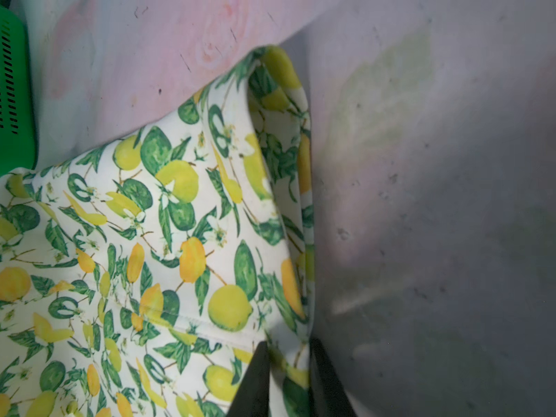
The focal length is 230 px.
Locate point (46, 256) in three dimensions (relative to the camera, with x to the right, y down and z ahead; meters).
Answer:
(-0.235, 0.045, 0.241)

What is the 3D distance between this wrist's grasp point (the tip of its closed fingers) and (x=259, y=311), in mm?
17

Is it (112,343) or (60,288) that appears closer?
(112,343)

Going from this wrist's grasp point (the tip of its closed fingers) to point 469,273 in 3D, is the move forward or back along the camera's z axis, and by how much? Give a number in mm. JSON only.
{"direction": "back", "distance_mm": 25}

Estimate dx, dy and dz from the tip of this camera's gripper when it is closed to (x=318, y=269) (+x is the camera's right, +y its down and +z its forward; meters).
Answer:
(0.014, -0.030, 0.001)

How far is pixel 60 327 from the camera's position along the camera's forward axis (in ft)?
0.80

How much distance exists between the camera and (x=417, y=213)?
76 mm

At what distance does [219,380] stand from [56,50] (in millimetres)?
349

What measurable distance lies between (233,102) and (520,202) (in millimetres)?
88

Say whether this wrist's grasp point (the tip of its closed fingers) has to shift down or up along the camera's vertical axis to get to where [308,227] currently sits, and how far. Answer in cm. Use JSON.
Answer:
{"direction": "up", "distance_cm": 4.6}

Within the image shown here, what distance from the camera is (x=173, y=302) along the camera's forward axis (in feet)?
0.47

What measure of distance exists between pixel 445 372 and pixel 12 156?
43.4 cm

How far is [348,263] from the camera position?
0.09m

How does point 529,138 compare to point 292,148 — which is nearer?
point 529,138

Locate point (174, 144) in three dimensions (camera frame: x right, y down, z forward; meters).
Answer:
(-0.052, -0.030, 0.120)

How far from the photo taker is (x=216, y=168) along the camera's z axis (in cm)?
10.9

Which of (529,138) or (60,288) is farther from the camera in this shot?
(60,288)

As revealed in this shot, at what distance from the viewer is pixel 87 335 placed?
0.764ft

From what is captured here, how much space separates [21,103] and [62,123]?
0.09 meters

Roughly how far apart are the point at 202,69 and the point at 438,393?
16.7 centimetres

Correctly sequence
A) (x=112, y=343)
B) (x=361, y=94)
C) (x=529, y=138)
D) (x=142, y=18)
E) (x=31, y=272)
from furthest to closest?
1. (x=31, y=272)
2. (x=112, y=343)
3. (x=142, y=18)
4. (x=361, y=94)
5. (x=529, y=138)

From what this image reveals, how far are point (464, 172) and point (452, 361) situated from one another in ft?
0.18

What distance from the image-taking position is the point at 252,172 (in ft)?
0.27

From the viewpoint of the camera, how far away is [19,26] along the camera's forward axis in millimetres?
311

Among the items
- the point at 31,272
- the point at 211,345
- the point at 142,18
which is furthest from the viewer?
the point at 31,272

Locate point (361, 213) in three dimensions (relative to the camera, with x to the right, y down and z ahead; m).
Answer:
(0.031, 0.002, 0.085)

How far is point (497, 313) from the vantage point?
0.213 ft
